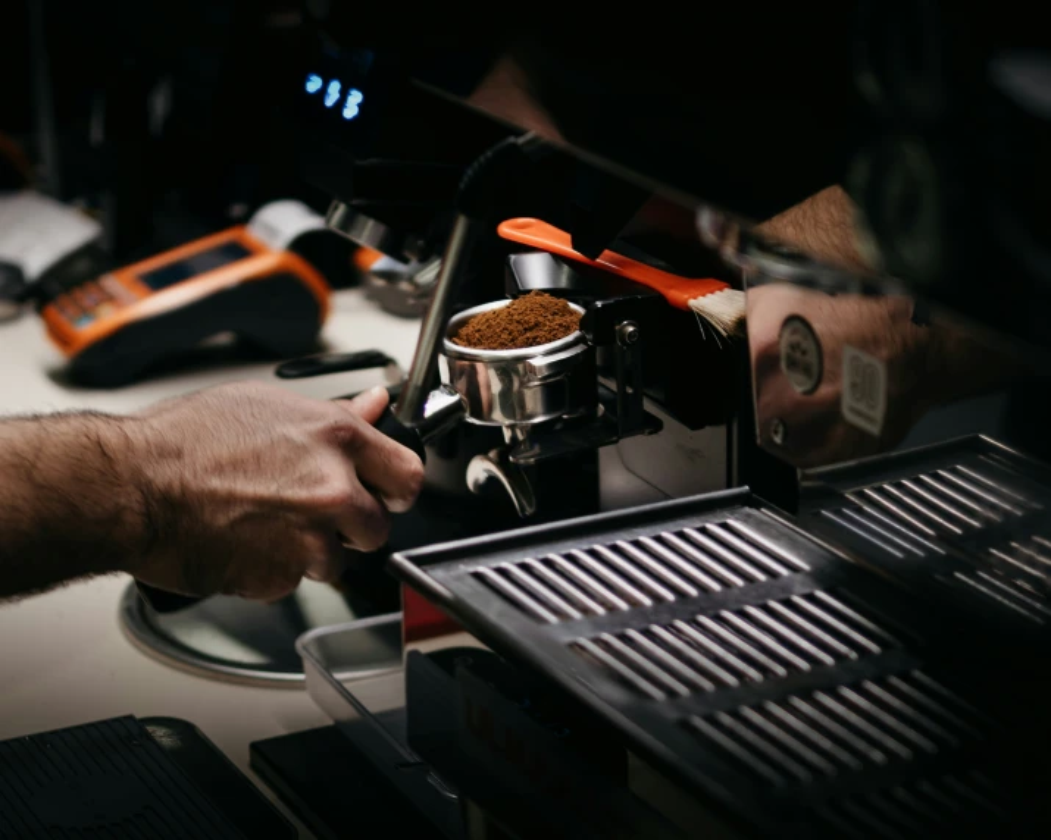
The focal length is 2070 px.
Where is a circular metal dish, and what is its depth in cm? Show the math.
Position in the image: (235, 633)
Endpoints: (130, 639), (353, 618)
Span in the image = √((353 − 130)² + (639 − 618)²) = 224 px
Physical span ≈ 11.0 cm
Distance = focal length × physical span ÷ span in the image = 2070 × 11.0 ÷ 224 = 101.7 cm
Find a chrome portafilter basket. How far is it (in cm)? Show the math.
Position in the image: (516, 395)
Endpoints: (519, 514), (571, 303)
Span in the image = √((571 − 519)² + (514 − 303)²) = 217 px
Physical span ≈ 9.1 cm
Distance = focal length × physical span ÷ span in the image = 2070 × 9.1 ÷ 217 = 86.8 cm
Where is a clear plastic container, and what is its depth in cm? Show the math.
Position in the image: (375, 707)
Endpoints: (328, 627), (457, 839)
Span in the image = √((457 − 328)² + (839 − 627)²) = 248 px
Physical span ≈ 10.9 cm
Distance = focal length × physical span ÷ span in the image = 2070 × 10.9 ÷ 248 = 91.0 cm
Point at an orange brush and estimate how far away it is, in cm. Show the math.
Position in the image: (629, 269)
Endpoints: (503, 222), (741, 316)
Span in the image = √((741 − 503)² + (316 − 222)²) = 256 px
Physical span ≈ 10.7 cm
Distance = focal length × physical span ÷ span in the image = 2070 × 10.7 ÷ 256 = 86.5 cm
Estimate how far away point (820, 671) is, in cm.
75.1
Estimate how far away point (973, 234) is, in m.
0.580
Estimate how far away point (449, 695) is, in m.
0.801
